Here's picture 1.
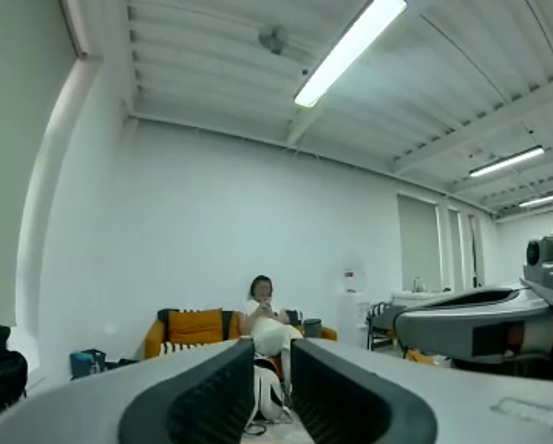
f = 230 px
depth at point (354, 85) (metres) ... 2.11
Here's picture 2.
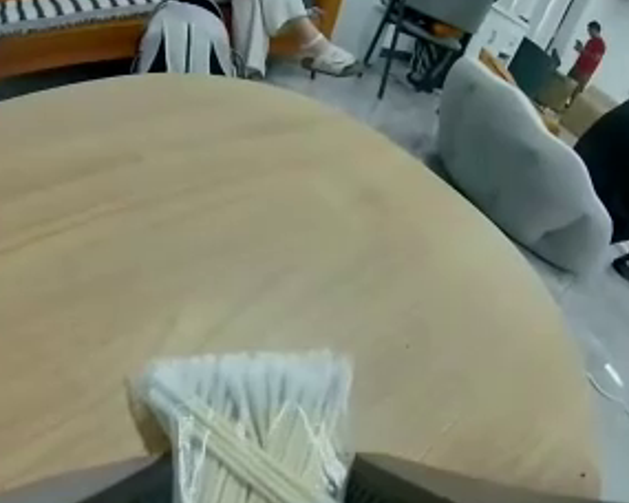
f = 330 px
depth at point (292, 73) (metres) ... 1.82
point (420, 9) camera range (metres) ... 1.73
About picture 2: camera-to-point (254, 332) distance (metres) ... 0.14
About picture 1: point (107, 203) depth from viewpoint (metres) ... 2.10
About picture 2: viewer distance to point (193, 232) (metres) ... 0.17
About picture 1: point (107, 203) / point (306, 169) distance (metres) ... 2.46
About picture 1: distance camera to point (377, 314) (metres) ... 2.32
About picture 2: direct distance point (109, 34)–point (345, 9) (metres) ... 1.70
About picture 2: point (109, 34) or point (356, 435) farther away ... point (109, 34)
